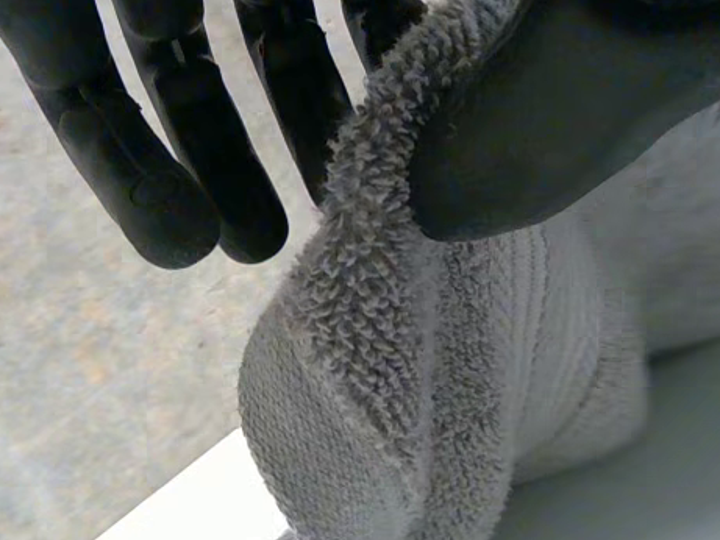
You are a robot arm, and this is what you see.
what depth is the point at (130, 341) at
65 centimeters
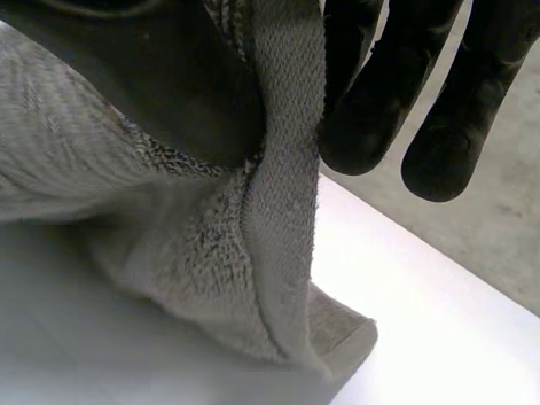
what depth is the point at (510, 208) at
62 centimeters
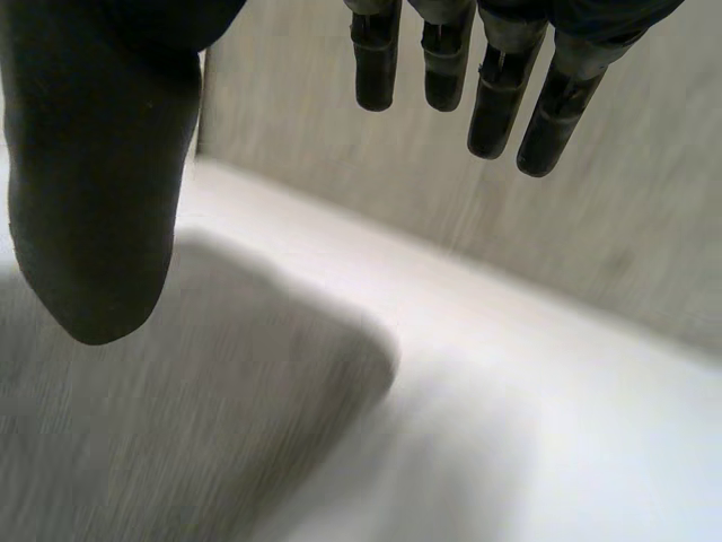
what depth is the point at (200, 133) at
90 centimeters
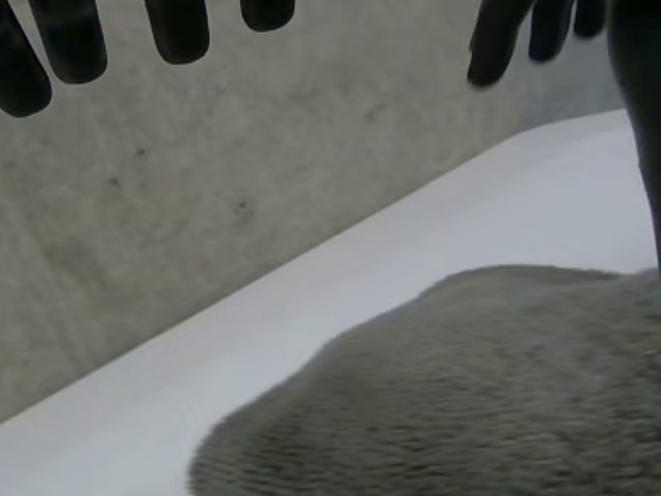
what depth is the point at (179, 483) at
37 centimeters
